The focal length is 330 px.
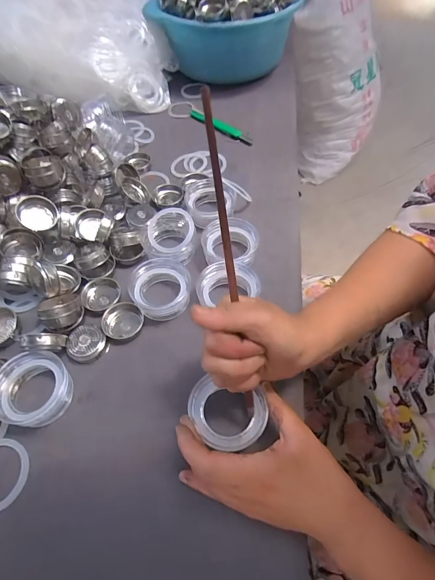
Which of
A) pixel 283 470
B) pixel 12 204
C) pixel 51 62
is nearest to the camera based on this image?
pixel 283 470

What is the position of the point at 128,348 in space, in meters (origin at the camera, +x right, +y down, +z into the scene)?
(-0.098, 0.064, 0.354)

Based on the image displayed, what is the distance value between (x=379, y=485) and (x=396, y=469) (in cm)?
3.7

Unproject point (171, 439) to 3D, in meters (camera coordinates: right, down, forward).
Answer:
(-0.044, 0.139, 0.302)

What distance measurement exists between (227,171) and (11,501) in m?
0.475

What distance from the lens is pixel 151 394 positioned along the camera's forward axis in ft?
1.071

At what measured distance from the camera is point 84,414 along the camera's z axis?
12.46 inches

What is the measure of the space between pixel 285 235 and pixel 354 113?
1233 mm

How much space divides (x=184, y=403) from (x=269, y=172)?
0.361 metres

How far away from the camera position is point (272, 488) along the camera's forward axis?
0.230 meters

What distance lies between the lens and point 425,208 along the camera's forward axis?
294mm

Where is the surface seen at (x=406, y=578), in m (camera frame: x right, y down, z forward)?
(0.118, 0.182, 0.210)

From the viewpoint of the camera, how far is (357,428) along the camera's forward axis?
37.2 centimetres

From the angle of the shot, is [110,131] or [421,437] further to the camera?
[110,131]

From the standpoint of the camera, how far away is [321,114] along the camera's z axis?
1.356 meters

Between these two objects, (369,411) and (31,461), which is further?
(369,411)

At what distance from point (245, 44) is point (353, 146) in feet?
3.560

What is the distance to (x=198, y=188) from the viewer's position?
0.469 metres

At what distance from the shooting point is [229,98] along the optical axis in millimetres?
654

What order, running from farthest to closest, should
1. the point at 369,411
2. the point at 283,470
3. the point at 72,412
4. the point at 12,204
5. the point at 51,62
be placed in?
the point at 51,62 → the point at 12,204 → the point at 369,411 → the point at 72,412 → the point at 283,470

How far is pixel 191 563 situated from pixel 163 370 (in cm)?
15.9

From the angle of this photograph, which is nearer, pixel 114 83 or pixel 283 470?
pixel 283 470

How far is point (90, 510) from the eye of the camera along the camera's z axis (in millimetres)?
277
